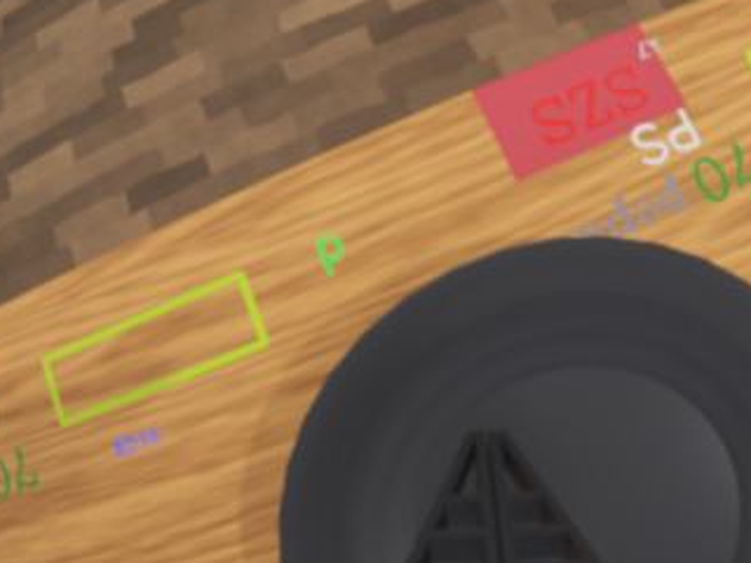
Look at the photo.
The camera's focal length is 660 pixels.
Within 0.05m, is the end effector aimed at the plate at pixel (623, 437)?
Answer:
No
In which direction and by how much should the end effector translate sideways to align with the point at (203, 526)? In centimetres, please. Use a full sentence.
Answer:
The lateral shift required before the jaws line up with the point at (203, 526) is 10.8cm left.
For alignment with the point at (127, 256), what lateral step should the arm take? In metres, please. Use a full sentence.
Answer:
To be in line with the point at (127, 256), the fingertips should slide 0.150m left.
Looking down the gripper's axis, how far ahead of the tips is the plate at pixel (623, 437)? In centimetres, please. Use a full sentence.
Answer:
To be level with the plate at pixel (623, 437), the gripper must still advance 8.0cm.
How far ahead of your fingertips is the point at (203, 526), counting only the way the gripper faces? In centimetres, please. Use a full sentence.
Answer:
The remaining forward travel before the fingers are even with the point at (203, 526) is 6.9cm.
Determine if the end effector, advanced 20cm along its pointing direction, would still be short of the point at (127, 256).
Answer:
No
